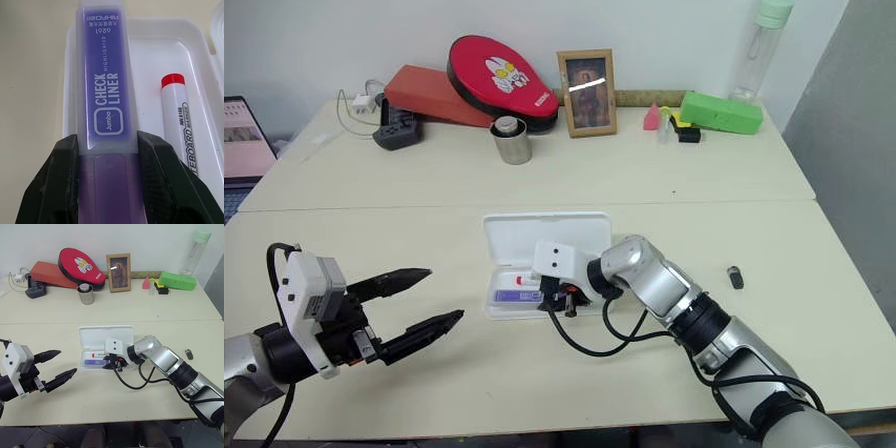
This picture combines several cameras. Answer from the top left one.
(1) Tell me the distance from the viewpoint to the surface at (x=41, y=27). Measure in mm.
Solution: 171
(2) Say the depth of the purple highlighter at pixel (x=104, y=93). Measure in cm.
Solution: 9.6
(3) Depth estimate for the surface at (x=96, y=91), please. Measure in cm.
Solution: 9.6
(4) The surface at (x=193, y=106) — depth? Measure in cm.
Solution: 15.7
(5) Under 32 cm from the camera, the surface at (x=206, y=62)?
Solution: Yes.
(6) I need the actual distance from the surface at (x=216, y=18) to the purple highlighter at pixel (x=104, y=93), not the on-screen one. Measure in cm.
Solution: 13.9
